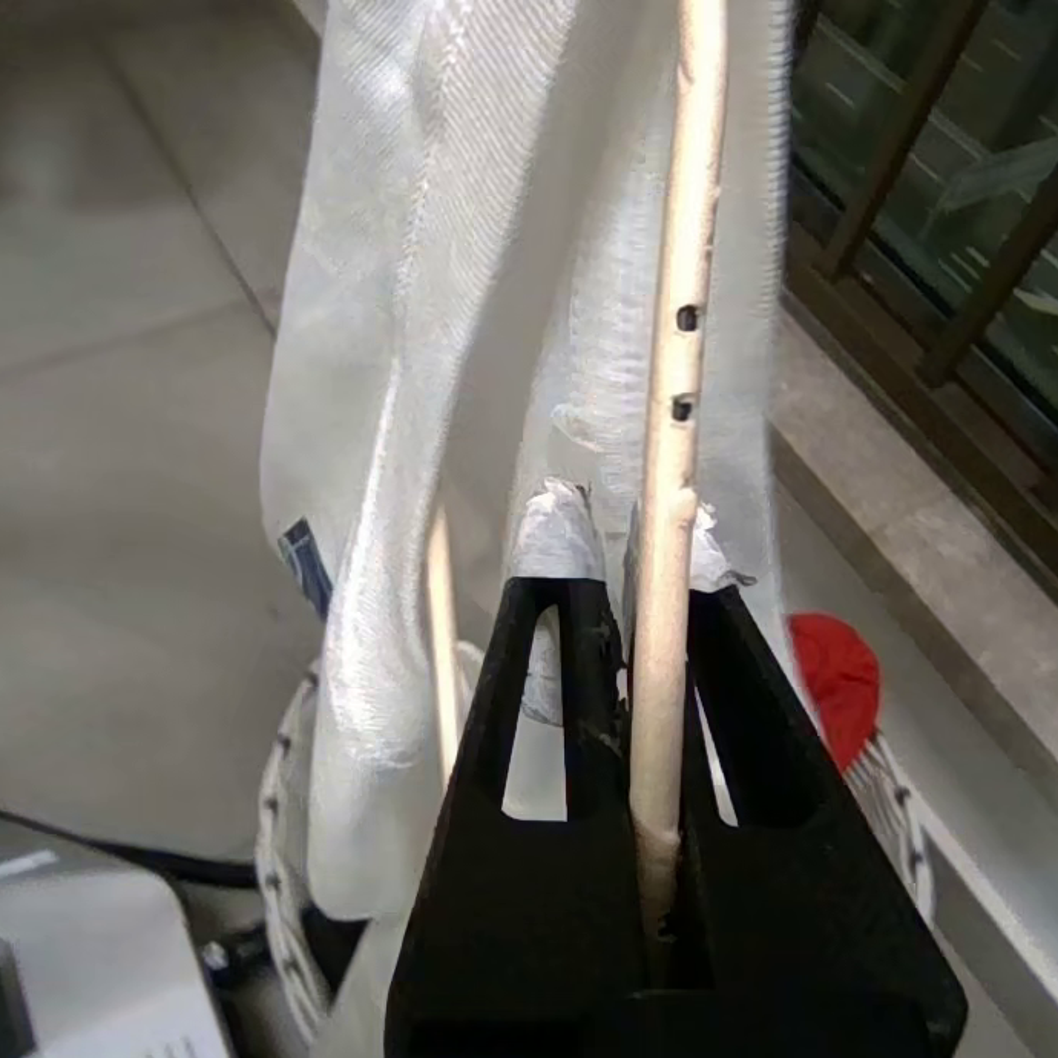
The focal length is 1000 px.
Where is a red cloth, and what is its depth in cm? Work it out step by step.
Location: (833, 653)
Edges: (820, 614), (866, 744)
Apparent size = √((866 - 820)² + (744 - 614)²) = 138 px
Physical size ≈ 7.9 cm
Depth = focal length × physical size / apparent size = 1000 × 7.9 / 138 = 57.2 cm
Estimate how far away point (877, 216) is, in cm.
78.0
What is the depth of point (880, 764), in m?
0.58
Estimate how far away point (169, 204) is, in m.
1.23
